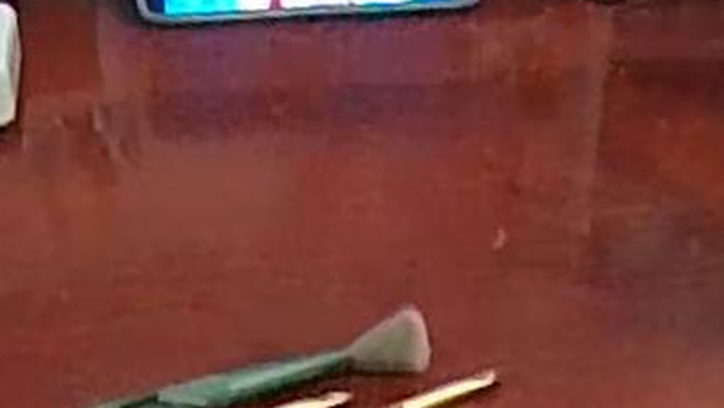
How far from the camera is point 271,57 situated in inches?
26.62

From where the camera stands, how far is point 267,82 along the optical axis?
2.225 ft

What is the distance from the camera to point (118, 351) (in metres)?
0.530

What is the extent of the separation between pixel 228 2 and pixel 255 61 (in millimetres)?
34

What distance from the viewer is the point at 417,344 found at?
440 millimetres

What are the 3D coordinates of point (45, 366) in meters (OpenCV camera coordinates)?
(-0.118, 0.060, 0.517)

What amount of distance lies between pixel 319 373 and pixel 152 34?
280 millimetres

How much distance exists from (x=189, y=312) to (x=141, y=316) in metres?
0.019

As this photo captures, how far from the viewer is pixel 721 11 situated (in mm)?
689

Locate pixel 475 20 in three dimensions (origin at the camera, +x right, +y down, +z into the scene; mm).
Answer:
(57, -92, 692)

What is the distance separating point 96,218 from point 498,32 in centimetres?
24.2

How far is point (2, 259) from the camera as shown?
52.2cm

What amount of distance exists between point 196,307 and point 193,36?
6.79 inches

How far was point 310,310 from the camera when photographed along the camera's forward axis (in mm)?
556

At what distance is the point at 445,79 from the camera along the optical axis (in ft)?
2.250

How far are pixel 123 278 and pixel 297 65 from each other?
7.08 inches

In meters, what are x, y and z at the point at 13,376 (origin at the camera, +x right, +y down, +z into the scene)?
(-0.129, 0.064, 0.513)

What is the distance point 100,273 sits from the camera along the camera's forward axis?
0.537 metres
